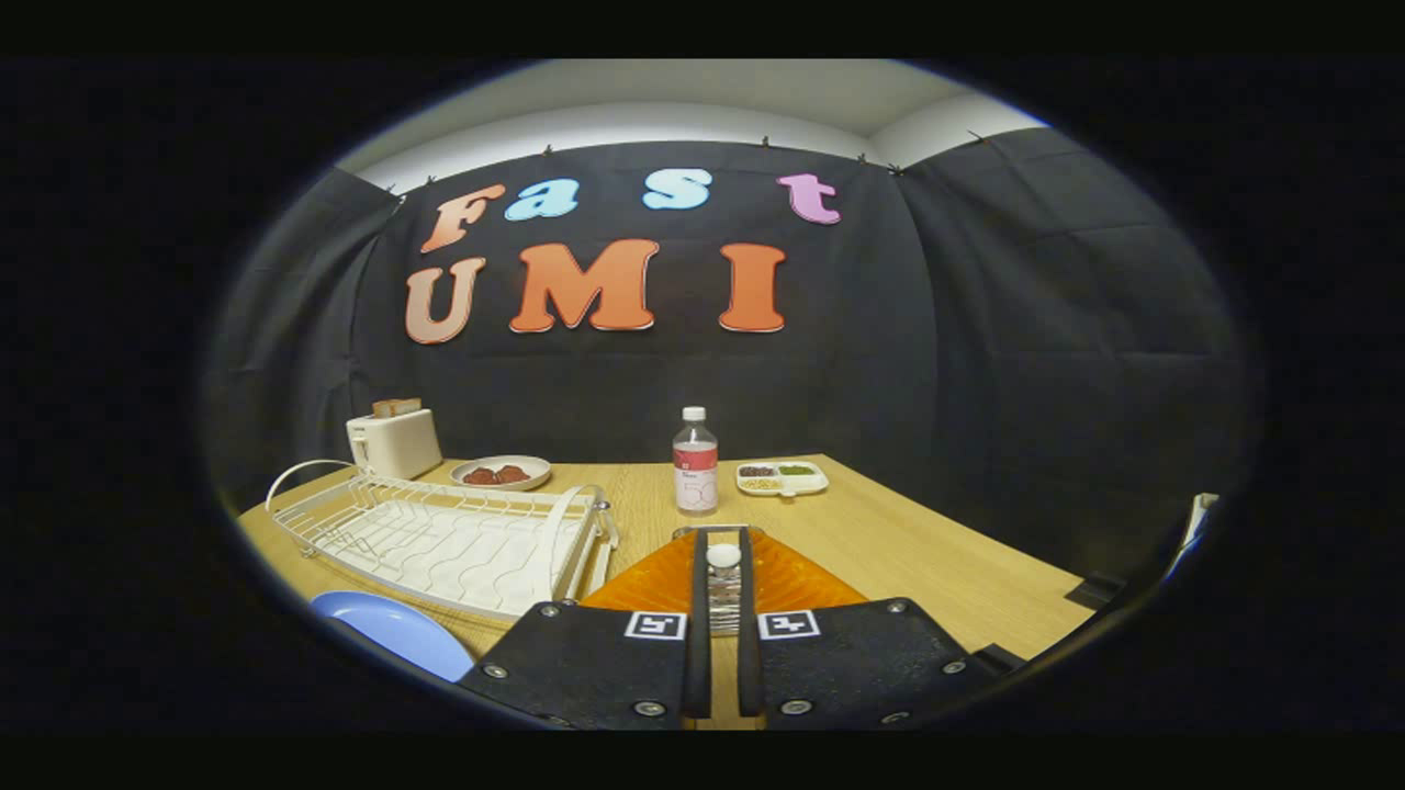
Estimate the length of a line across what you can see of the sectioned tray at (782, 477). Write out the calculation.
Real span ≈ 16.4 cm
Edge pixels: (735, 478), (828, 478)
Span in the image = 828 - 735 = 93 px
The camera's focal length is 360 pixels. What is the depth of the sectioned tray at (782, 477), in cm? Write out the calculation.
Depth = focal length · real span / span in the image = 360 · 16.4 / 93 = 63.5 cm
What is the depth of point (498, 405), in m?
0.740
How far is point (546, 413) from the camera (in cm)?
75.3
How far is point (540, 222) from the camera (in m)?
0.702
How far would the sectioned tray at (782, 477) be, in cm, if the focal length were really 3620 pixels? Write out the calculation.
Depth = focal length · real span / span in the image = 3620 · 16.4 / 93 = 638.4 cm
